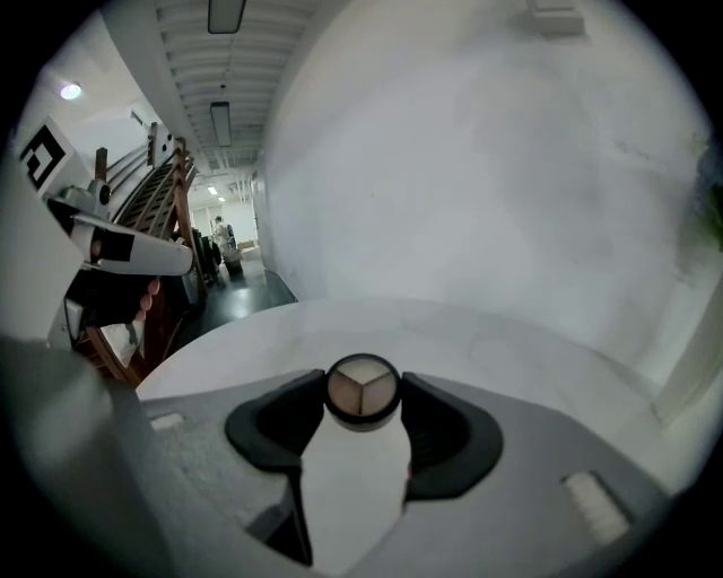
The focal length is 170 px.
- Report the depth value at the spot at pixel (485, 183). Report lengths in centimetres. A rough figure will do.
- The camera is 25 centimeters from the spot at pixel (485, 183).
- closer one? the spot at pixel (297, 234) / the spot at pixel (484, 194)
- That would be the spot at pixel (484, 194).
- From where the camera stands, is the spot at pixel (219, 299) or the spot at pixel (228, 281) closer?
- It's the spot at pixel (219, 299).
- From the camera, how far is the spot at pixel (349, 172)? Report lengths in centimetres. A rough figure will do.
- The spot at pixel (349, 172) sits about 55 centimeters away.
